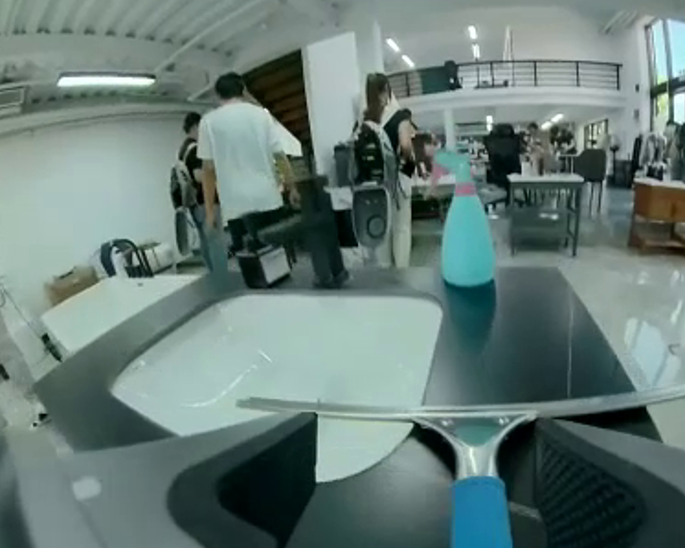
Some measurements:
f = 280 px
quick q: the point at [551, 232] under 1 m from the cam? Return JSON.
Answer: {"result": false}
Could you estimate how far the point at [559, 280] is from the camera (metres)? Return JSON.
Answer: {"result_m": 0.3}
How far from the camera would you say the point at [605, 315] is (metres)? Return JSON.
Answer: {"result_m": 1.3}
In terms of distance from the camera, does the point at [307, 311] exceed the point at [449, 322]? Return JSON.
Answer: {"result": true}
Not the pixel distance, the real one: how far is the point at [551, 232] from the point at [307, 311] (metres)? Return JSON.
Answer: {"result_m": 3.0}
distance from the point at [649, 206] to the point at [524, 228] (metres)? Return JSON.
Answer: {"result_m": 1.3}
Find the distance between the point at [649, 206] and the camera. (Unit: metres) Return JSON.
Answer: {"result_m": 1.6}
Guess how far the point at [524, 228] is from the lens. (Unit: metres) Return JSON.
Answer: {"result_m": 2.5}
